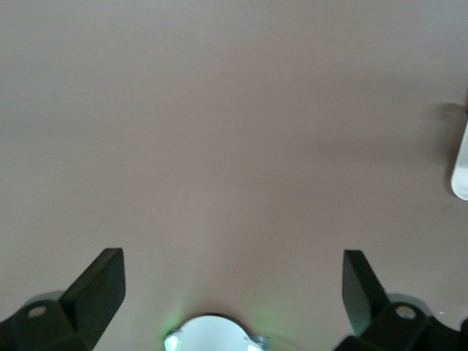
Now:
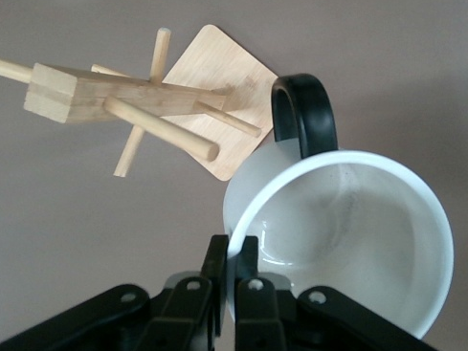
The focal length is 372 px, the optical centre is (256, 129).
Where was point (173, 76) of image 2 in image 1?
out of view
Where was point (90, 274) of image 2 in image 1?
out of view
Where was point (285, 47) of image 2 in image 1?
out of view
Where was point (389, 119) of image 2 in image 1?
out of view
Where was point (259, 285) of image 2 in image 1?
on the gripper
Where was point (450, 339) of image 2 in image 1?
[249, 165]
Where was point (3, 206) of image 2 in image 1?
out of view
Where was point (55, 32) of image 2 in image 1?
out of view
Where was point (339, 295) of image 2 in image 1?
on the gripper
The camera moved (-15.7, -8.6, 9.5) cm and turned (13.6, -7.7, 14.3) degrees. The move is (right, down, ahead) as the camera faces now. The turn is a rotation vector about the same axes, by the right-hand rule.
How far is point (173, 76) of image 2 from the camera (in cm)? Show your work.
Match in image 1: out of view, so can't triangulate
Depth ~ 51.8 cm
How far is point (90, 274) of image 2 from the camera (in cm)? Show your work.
Match in image 1: out of view, so can't triangulate
Depth ~ 56.7 cm
